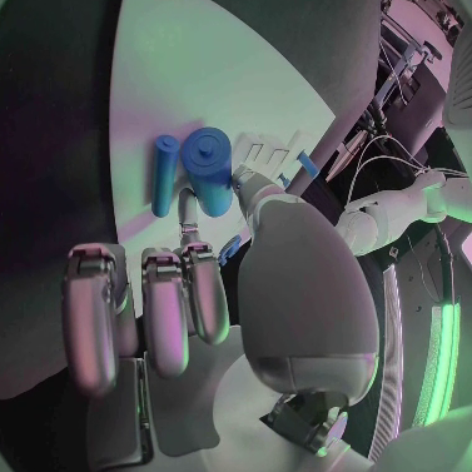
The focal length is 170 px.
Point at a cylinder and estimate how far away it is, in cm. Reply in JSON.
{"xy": [165, 147], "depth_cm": 8.6}
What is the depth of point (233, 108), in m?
0.113
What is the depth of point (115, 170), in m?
0.083
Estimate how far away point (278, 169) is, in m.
0.241
